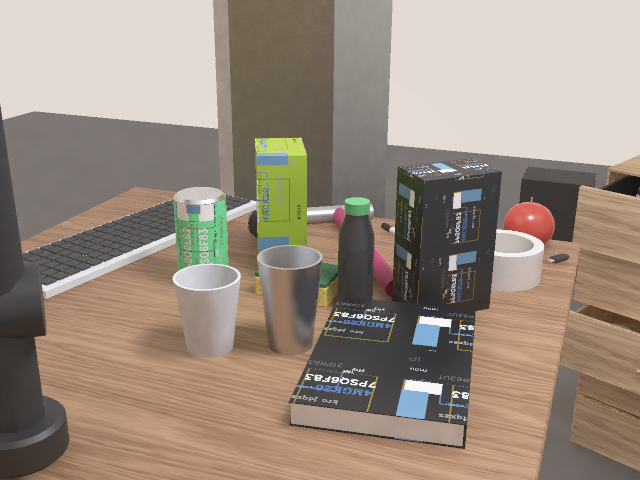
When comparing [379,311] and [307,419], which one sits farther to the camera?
[379,311]

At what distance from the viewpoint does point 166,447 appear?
69.2cm

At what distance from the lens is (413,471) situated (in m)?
0.663

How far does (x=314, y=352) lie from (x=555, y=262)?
0.456m

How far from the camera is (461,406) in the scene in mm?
710

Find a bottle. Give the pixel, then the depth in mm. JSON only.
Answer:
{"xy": [356, 251], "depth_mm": 916}

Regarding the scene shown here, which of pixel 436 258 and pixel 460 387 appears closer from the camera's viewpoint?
pixel 460 387

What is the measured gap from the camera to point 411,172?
0.889 meters

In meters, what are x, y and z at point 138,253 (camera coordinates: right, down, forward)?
(-0.255, 0.019, 1.094)

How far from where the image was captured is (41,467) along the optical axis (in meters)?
0.656

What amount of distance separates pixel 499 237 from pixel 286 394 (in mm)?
442

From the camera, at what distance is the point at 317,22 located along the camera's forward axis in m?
2.122

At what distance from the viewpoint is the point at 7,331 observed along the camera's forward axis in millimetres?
615

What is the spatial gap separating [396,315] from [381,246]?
28.2 centimetres

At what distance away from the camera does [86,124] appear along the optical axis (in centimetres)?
626.5

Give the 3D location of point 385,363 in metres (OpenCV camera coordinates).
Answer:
(0.066, 0.124, 0.782)

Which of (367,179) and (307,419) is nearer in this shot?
(307,419)

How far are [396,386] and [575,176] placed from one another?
291.0 cm
